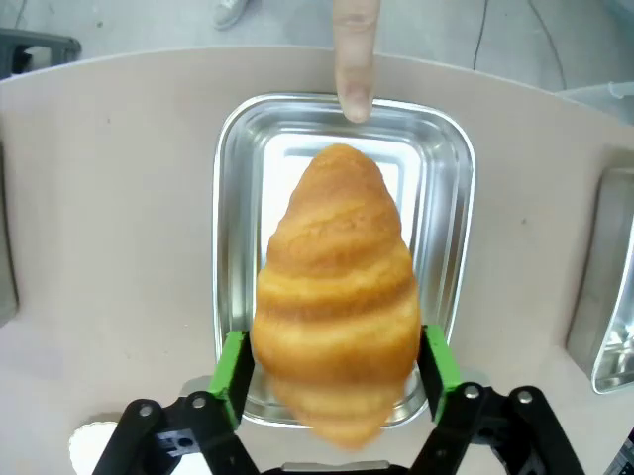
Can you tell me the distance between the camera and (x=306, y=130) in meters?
0.204

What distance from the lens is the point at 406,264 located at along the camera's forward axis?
0.122 m

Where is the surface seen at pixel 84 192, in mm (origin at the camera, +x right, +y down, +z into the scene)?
(-169, -38, 219)

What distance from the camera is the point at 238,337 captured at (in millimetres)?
132

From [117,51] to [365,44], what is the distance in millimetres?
1279

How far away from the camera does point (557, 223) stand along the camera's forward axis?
8.85 inches

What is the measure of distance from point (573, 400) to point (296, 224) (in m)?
0.340

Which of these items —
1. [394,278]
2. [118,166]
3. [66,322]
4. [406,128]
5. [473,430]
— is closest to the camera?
[473,430]

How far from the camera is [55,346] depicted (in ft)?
0.822

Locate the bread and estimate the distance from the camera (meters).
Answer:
[337, 292], 0.114 meters

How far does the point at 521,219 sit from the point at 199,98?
9.14 inches

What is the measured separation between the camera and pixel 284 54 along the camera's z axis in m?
0.200

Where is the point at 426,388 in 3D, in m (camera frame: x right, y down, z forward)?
(0.039, 0.051, 0.116)

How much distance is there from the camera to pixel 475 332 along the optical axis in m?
0.245

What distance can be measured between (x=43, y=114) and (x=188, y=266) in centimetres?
17.2

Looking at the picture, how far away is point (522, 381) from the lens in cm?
25.8

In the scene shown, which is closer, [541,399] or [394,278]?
[541,399]

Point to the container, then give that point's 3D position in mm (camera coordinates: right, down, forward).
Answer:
(445, 199), at (72, -26, 192)

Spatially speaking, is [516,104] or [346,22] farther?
[516,104]
